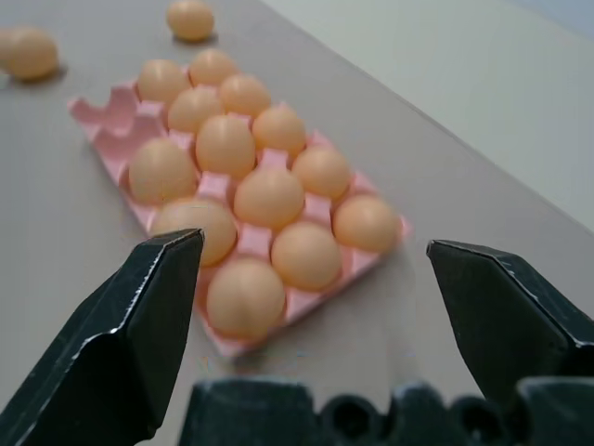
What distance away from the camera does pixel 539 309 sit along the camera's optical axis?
63mm

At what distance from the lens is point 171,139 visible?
0.806 feet

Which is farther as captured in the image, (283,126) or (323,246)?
(283,126)

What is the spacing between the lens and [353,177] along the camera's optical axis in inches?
9.94

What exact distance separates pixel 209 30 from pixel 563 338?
0.429 m

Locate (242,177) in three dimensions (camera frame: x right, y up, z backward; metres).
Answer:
(-0.033, 0.029, -0.243)

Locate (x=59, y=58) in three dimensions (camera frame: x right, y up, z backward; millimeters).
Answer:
(-230, 162, -358)

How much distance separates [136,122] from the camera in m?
0.264

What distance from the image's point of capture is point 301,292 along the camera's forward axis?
198 mm

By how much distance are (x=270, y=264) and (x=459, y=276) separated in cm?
12.5

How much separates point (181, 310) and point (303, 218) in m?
0.146

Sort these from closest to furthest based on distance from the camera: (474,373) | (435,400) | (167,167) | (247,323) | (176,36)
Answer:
(435,400) < (474,373) < (247,323) < (167,167) < (176,36)

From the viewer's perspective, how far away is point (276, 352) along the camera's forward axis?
0.660ft

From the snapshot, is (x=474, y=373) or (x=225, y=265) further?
(x=225, y=265)

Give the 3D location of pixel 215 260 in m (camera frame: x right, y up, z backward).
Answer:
(-0.043, -0.022, -0.205)

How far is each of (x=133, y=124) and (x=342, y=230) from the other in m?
0.170

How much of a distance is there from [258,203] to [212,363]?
0.091m

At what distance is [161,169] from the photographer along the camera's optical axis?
219 mm

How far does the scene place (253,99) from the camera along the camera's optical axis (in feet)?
0.917

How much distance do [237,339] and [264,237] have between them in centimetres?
5.8

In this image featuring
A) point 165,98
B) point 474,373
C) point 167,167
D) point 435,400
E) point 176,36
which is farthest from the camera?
point 176,36

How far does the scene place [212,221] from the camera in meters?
0.203
